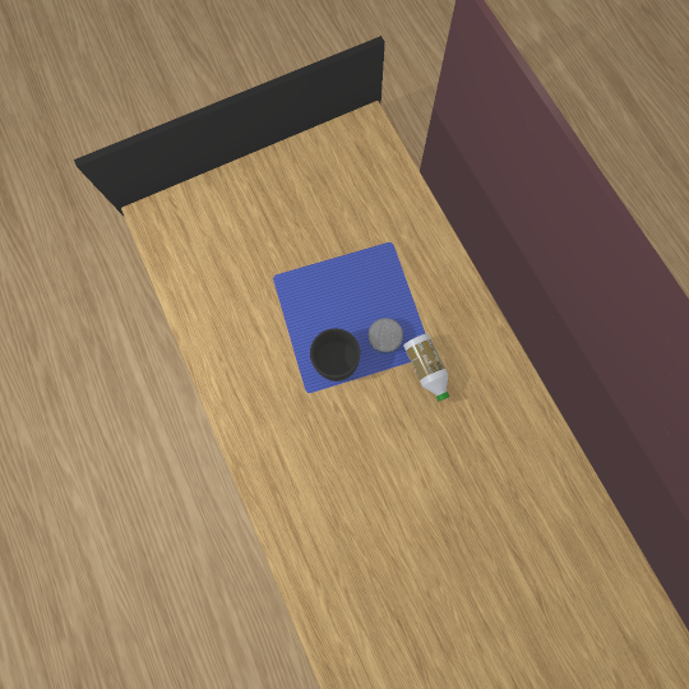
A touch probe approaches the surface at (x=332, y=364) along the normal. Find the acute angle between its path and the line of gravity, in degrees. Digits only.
0
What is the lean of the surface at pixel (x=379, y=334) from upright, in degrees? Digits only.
90
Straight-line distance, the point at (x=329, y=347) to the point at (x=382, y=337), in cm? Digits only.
13.3
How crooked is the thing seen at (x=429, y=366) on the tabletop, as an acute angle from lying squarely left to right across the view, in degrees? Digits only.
67
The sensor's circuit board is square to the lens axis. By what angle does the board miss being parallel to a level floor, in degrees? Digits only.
14
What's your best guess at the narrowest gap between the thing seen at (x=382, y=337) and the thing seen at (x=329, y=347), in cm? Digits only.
3.4
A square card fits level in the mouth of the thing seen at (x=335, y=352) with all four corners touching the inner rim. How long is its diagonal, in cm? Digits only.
10.6
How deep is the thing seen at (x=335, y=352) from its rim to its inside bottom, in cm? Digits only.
7.9
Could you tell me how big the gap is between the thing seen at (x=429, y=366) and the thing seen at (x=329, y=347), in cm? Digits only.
10.9
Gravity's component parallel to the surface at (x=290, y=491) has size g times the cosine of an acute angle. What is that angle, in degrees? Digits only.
90
